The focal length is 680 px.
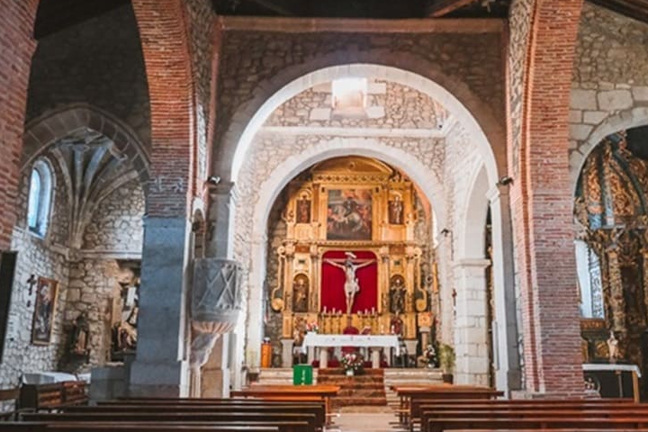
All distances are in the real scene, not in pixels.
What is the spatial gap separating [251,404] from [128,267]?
11.4 m

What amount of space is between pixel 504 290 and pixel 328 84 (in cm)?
904

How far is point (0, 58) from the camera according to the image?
505cm

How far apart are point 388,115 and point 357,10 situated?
6140 mm

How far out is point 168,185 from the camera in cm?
1037

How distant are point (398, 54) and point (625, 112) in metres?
3.93

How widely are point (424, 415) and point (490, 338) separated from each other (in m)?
8.36

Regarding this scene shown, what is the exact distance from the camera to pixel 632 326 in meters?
15.6

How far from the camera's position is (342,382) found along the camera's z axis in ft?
55.9

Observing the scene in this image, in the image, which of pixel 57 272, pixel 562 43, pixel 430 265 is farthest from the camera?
pixel 430 265

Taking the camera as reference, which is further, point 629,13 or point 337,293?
point 337,293

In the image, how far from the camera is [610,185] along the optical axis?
1637 centimetres

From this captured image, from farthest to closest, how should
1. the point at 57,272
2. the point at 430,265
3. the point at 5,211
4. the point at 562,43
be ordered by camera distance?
1. the point at 430,265
2. the point at 57,272
3. the point at 562,43
4. the point at 5,211

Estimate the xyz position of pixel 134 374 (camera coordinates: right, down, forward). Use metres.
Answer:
(-2.65, 2.23, 9.62)

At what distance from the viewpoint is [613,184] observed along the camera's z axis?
1639 cm

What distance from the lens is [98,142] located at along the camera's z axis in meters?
16.1

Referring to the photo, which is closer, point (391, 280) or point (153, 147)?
point (153, 147)

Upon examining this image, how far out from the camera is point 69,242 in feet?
56.0

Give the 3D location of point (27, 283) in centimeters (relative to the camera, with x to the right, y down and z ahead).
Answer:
(-639, 144, 1482)

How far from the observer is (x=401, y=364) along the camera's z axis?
65.2ft

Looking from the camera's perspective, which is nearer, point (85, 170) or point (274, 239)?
point (85, 170)

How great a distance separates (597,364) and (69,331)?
12234 millimetres

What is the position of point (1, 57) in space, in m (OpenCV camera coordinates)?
(-2.39, -1.18, 5.06)
